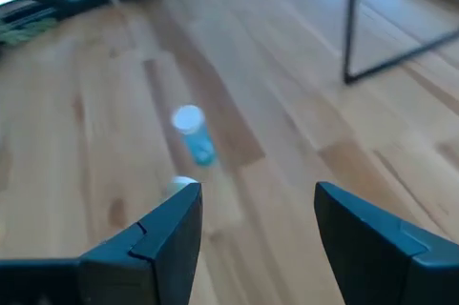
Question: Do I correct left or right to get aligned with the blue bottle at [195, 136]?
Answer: left

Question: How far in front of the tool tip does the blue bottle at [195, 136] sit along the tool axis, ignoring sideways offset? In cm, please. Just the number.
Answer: 15.8

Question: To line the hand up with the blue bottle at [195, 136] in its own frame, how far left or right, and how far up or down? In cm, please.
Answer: 4.5 to the left, 3.6 down

